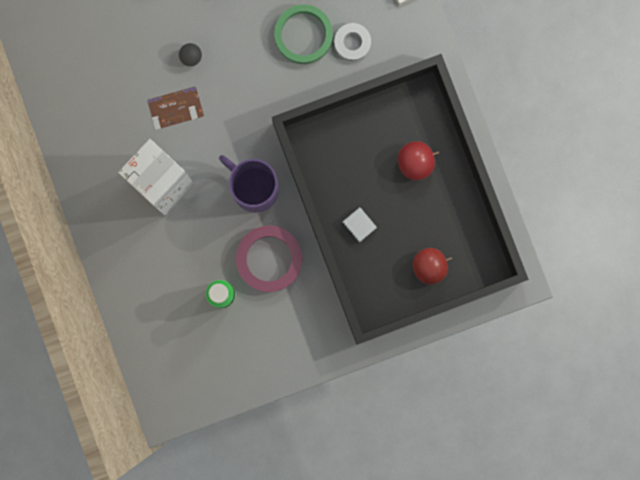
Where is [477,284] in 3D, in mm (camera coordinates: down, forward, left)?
(75, 2561, -265)

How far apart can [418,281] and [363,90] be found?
0.334 metres

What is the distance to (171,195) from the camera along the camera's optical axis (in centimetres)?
244.6

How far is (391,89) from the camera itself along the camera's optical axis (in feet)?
8.470

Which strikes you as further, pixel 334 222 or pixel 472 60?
pixel 472 60

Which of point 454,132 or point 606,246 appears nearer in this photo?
point 454,132

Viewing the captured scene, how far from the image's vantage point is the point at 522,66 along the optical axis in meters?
3.341

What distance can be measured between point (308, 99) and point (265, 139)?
10.0 centimetres

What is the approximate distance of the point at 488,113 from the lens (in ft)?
10.937

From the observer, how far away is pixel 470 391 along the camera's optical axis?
3294mm

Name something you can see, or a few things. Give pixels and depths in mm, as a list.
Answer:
- mug (252, 184): 2568 mm
- block (359, 224): 2545 mm

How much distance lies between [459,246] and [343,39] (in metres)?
0.400

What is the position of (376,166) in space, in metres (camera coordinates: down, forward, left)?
(-0.124, 2.573, -0.096)

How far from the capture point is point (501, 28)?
334.6 cm

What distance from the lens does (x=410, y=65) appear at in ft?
8.241

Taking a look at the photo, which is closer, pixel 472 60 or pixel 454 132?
pixel 454 132

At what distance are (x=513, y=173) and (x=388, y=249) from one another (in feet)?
2.746

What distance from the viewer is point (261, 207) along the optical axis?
8.169 ft
